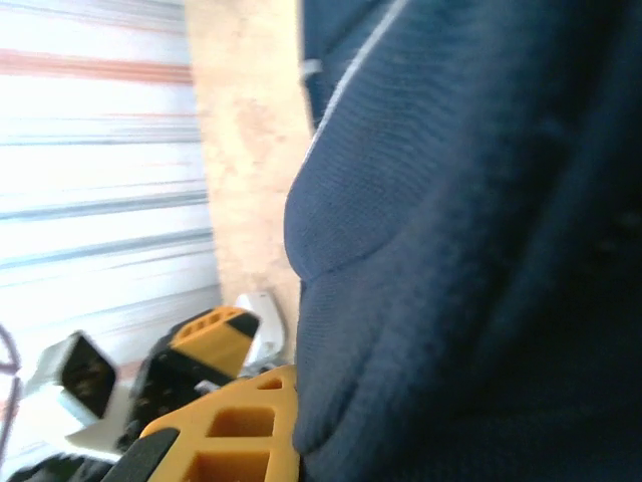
Where along the depth axis is point column 146, row 226, counting from the camera?
Seen from the camera, point column 146, row 226 lies at a depth of 71.3 cm.
Taking depth into account, what's the distance between point column 210, row 185 and point column 222, row 355?
The 3D distance between point column 210, row 185 and point column 222, row 355 comes to 46.5 cm.
What distance is point column 205, row 148 from the camera at?
The camera sees point column 205, row 148 at a depth of 68.3 cm.
Ranking point column 222, row 355 and point column 33, row 352 by distance from the camera, which comes out farther?
Between point column 222, row 355 and point column 33, row 352, the one lying at greater depth is point column 33, row 352.
Camera-to-point column 98, row 302 range?
The range from the camera to point column 98, row 302 is 68.0 cm.
Tell me the distance from the camera to point column 89, row 66.
The camera sees point column 89, row 66 at a depth of 63.8 cm.
camera to point column 210, row 185 distance pls
The photo places point column 210, row 185 at a depth of 69.0 cm.
